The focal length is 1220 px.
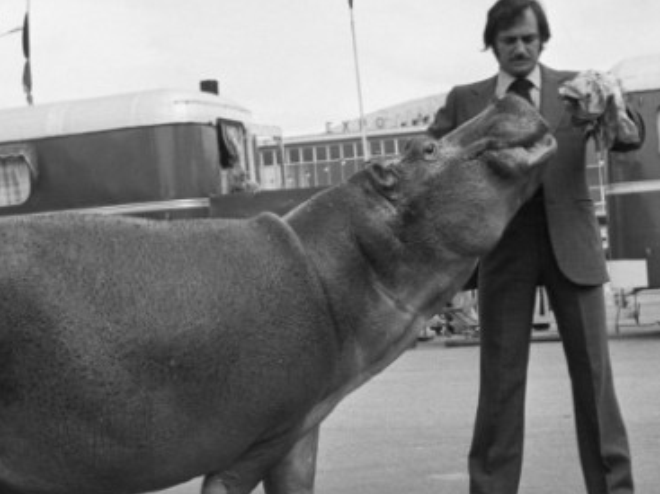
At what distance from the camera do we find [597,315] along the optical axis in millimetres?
4789

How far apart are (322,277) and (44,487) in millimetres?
1081

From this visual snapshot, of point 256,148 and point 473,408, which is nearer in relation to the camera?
point 473,408

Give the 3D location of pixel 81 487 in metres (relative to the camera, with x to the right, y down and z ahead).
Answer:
(-0.76, 0.73, 3.69)

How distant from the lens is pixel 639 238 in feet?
43.2

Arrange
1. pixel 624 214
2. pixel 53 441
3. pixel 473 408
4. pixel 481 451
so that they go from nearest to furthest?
pixel 53 441 → pixel 481 451 → pixel 473 408 → pixel 624 214

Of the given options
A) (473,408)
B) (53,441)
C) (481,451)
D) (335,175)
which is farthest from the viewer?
(335,175)

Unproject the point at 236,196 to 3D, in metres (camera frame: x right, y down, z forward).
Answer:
(-1.04, -0.56, 13.57)

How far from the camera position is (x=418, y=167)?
399cm

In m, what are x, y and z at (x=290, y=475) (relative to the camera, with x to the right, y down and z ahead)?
(-0.14, 0.80, 4.28)

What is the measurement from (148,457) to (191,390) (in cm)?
24

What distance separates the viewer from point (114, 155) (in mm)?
13689

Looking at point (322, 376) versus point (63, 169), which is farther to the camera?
point (63, 169)

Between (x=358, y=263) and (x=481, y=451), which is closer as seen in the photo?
(x=358, y=263)

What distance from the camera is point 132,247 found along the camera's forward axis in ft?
12.2

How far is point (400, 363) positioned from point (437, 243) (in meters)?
8.59

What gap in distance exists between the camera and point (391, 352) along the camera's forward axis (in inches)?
161

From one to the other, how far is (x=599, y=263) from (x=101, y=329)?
210cm

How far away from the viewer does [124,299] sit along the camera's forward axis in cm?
360

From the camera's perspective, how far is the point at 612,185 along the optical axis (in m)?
13.3

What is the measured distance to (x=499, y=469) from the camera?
185 inches

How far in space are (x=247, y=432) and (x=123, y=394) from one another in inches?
17.8

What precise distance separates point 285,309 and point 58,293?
2.30 ft
